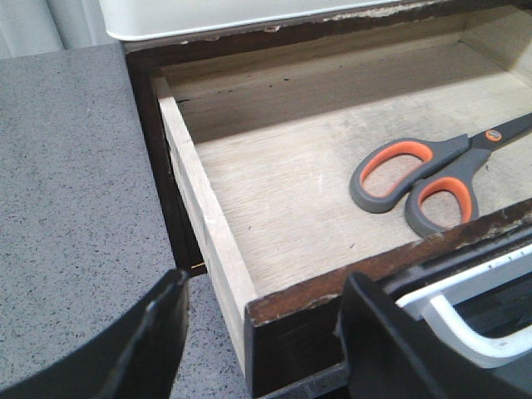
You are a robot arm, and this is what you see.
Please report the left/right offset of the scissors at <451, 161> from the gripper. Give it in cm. 13.4 centimetres to the right
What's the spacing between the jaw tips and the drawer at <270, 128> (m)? About 0.217 metres
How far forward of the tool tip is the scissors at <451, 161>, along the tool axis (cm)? About 18.0 centimetres
